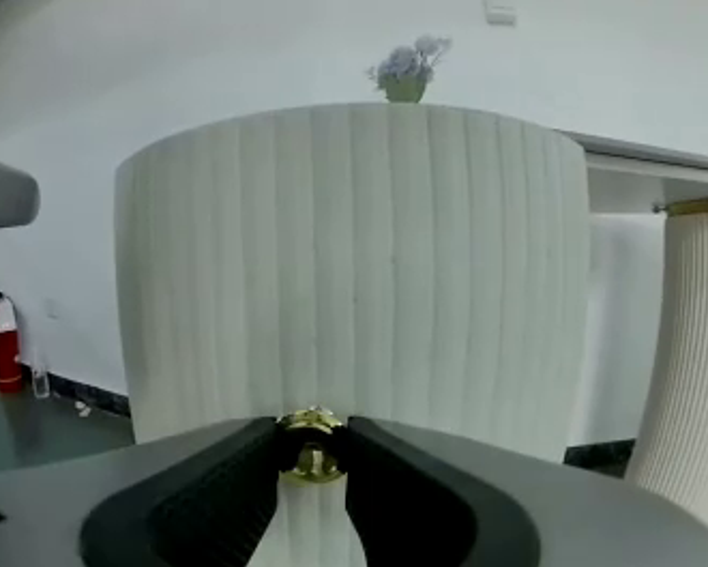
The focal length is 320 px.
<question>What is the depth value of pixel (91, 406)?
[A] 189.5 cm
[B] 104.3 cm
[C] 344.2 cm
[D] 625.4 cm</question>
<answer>B</answer>
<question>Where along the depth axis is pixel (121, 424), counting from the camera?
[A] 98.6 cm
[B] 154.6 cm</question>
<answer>A</answer>
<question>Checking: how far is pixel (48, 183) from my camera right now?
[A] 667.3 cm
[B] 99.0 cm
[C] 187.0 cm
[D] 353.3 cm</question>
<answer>B</answer>
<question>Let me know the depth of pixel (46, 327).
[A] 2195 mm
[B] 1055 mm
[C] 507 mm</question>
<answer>B</answer>
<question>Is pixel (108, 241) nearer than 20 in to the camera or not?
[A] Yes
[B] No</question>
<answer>B</answer>
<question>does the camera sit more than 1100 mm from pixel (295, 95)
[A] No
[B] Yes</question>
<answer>A</answer>
